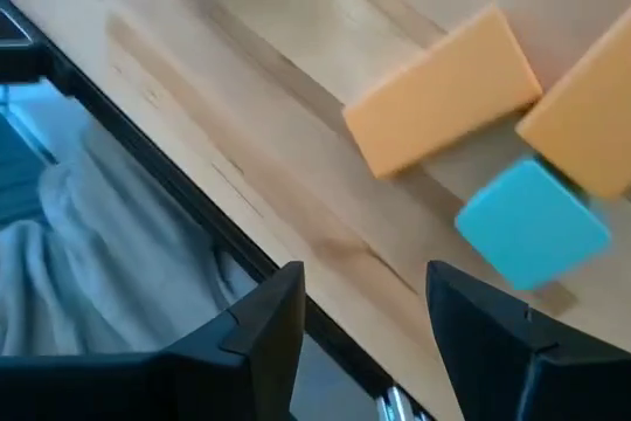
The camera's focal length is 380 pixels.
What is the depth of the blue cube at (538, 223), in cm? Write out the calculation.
Physical size ≈ 3.2 cm
Opposite edges: (494, 267), (572, 190)
Size in the image = √((572 − 494)² + (267 − 190)²) = 110 px
Distance from the camera = focal length × physical size / size in the image = 380 × 3.2 / 110 = 11.1 cm
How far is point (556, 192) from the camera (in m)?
0.107
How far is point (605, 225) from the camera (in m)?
0.125
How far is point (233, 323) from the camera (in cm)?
6.9
